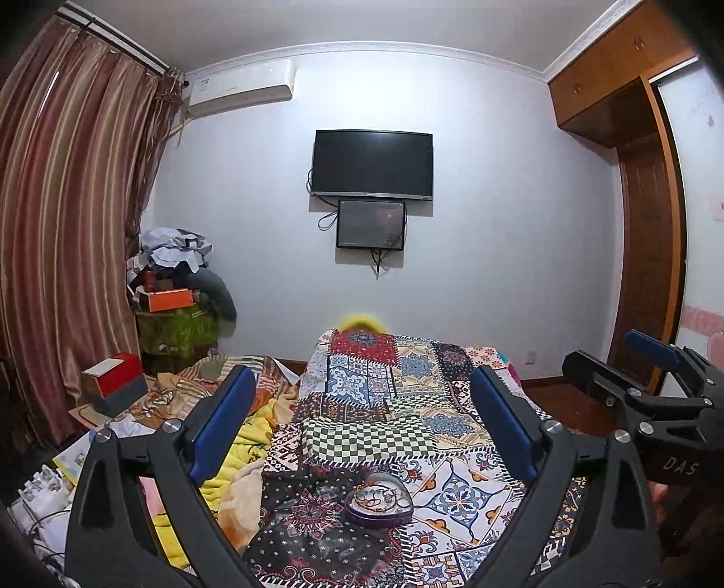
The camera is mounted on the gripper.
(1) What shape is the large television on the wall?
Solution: The large television is rectangular.
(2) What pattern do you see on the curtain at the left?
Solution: The curtain has vertical stripes.
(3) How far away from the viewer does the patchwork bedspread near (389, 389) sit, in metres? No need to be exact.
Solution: 0.8
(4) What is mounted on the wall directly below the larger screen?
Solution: A smaller dark screen is mounted directly below the larger one.
